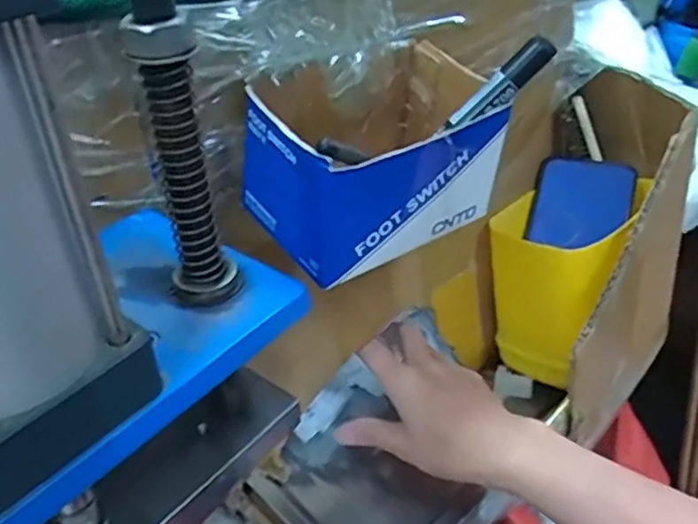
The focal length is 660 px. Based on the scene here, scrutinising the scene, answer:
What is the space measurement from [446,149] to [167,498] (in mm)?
214

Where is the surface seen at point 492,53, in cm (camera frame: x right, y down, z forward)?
(10.3, -15.0, 47.3)

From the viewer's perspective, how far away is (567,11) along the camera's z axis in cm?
53.0

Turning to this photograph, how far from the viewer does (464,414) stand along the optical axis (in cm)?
42.2

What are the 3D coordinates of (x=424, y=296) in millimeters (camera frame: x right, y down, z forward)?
(57, 26, 496)

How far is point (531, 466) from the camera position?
0.391m

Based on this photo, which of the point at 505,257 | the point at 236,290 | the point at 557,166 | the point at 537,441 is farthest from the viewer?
the point at 557,166

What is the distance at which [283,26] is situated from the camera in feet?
1.108

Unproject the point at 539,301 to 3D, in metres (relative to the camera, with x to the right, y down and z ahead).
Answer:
(0.144, 0.030, 0.495)

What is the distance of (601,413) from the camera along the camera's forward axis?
478 mm

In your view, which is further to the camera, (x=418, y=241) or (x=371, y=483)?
(x=371, y=483)

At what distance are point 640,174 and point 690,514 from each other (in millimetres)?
290

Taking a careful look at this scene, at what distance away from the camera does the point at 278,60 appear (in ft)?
1.113

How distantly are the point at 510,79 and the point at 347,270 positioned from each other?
0.408 feet

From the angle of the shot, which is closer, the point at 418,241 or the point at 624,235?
the point at 418,241

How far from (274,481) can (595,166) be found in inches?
14.01

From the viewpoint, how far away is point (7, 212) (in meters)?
0.190

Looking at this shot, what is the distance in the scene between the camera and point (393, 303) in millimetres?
479

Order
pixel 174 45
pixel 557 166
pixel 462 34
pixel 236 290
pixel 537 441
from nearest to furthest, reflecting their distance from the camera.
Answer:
pixel 174 45 → pixel 236 290 → pixel 537 441 → pixel 462 34 → pixel 557 166

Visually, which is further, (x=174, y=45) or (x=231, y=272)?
(x=231, y=272)

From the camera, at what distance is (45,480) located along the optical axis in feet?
0.741

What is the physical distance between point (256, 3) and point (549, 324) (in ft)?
1.041

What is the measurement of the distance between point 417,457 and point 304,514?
90 mm
